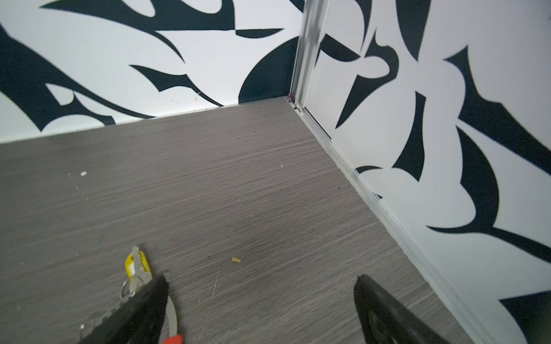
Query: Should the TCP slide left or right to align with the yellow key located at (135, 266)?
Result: Left
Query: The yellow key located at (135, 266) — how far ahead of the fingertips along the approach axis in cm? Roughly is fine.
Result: 9 cm
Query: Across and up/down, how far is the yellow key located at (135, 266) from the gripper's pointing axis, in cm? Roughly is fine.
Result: 14 cm to the left; 10 cm down
